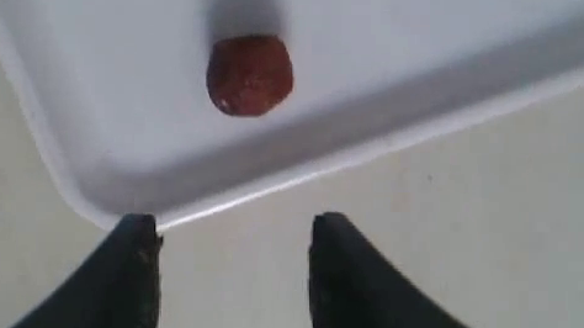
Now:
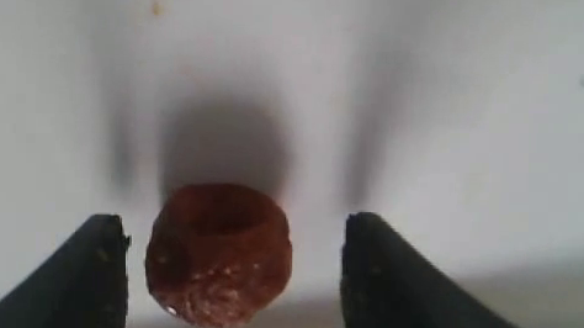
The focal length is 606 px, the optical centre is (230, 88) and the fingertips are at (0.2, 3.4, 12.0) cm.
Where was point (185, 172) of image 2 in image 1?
[223, 28]
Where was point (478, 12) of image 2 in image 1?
out of view
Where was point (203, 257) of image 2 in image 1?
[239, 61]
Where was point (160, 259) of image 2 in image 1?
[214, 73]
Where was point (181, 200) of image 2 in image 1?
[223, 44]
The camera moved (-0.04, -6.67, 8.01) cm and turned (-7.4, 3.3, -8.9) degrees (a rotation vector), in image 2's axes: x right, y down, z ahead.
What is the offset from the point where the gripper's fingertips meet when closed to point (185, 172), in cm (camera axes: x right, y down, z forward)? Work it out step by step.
In image 1: (223, 28)
Lens distortion: small
Corrected for the turn = (223, 28) rotated by (7.4, -3.3, 8.9) degrees = (203, -56)
Disparity in y = -56 - 172 = -228 px
Pixels from centre = -56 - 88 = -144 px
Depth = (focal length · move down - pixels from centre · move ahead) / disparity = (606 · (-6.67) - (-144) · 8.01) / (-228) = (-4042.02 - (-1153.44)) / (-228) = -2888.58 / (-228) = 12.7 cm
Right of the camera = (x - centre x) · depth / focal length = (185 - 230) · 12.7 / 606 = -0.9 cm
Down from the camera = (y - centre y) · depth / focal length = (172 - 88) · 12.7 / 606 = 1.8 cm
From the fingertips = (right, down, depth) - fingertips = (-0.9, 1.8, 12.7) - (0.2, 3.4, 12.0) = (-1.1, -1.6, 0.7) cm
Between the fingers? maybe
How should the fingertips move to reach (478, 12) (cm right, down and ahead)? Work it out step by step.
In image 1: out of view, so can't triangulate
Estimated depth ≈ 11.7 cm
Right of the camera = (x - centre x) · depth / focal length = (478 - 230) · 11.7 / 606 = 4.8 cm
Down from the camera = (y - centre y) · depth / focal length = (12 - 88) · 11.7 / 606 = -1.5 cm
From the fingertips = (right, down, depth) - fingertips = (4.8, -1.5, 11.7) - (0.2, 3.4, 12.0) = (4.6, -4.9, -0.3) cm
Between the fingers? no
